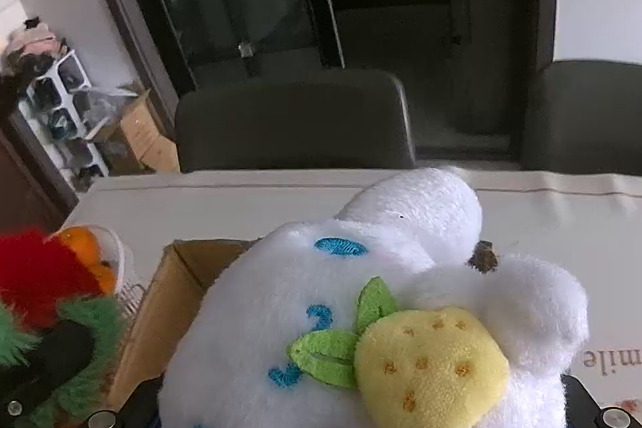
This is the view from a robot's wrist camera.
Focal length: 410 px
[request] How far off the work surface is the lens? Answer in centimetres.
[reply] 35.0cm
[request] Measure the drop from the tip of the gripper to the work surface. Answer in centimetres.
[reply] 23.1cm
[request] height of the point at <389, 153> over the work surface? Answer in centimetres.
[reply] 1.8cm
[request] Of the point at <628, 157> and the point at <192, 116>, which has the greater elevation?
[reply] The point at <192, 116>
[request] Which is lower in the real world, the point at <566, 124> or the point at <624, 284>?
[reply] The point at <624, 284>
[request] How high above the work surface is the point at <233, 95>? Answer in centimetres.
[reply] 10.3cm
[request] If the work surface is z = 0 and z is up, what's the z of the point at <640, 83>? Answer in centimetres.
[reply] 8.8cm
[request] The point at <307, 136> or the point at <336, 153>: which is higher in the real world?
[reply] The point at <307, 136>
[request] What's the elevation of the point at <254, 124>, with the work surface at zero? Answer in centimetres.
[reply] 6.1cm
